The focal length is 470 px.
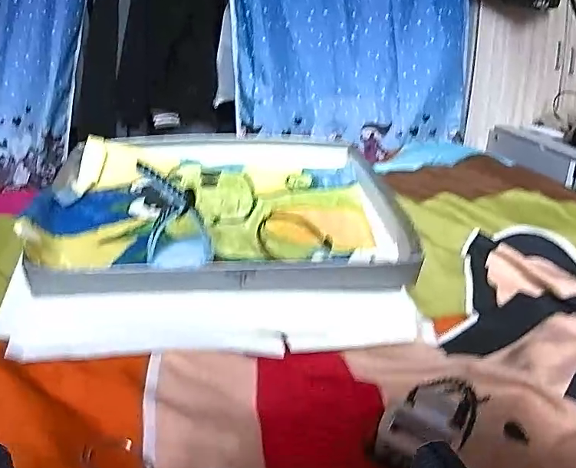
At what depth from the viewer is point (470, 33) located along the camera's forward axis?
124.4 centimetres

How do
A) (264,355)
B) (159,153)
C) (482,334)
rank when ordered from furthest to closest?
(159,153) → (482,334) → (264,355)

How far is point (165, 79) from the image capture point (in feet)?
3.858

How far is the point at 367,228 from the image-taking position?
1.609 feet

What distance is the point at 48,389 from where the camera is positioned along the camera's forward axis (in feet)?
0.959

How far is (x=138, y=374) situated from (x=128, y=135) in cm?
97.5

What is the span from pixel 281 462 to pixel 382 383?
11.5cm

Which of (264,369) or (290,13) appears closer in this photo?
(264,369)

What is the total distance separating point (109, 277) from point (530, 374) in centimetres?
37.7

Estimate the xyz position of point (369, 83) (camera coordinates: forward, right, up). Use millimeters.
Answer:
(1194, 223, 400)

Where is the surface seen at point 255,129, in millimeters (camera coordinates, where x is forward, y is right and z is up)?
(1170, -77, 265)

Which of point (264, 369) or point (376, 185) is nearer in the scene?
point (264, 369)

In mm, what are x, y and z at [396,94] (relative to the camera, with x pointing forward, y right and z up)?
(1192, 294, 371)

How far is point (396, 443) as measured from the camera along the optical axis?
0.299 meters

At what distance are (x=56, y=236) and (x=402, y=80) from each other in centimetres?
101.9

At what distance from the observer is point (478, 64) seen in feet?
4.195

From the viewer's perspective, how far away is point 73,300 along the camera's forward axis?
35.8 centimetres

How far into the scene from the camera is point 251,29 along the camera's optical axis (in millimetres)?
1085

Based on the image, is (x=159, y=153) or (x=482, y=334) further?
(x=159, y=153)

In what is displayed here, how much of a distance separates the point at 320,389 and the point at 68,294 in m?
0.220

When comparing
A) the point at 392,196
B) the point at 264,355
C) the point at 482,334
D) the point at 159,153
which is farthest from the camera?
the point at 159,153

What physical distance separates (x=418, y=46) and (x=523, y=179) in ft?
1.910

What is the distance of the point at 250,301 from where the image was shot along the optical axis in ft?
1.266
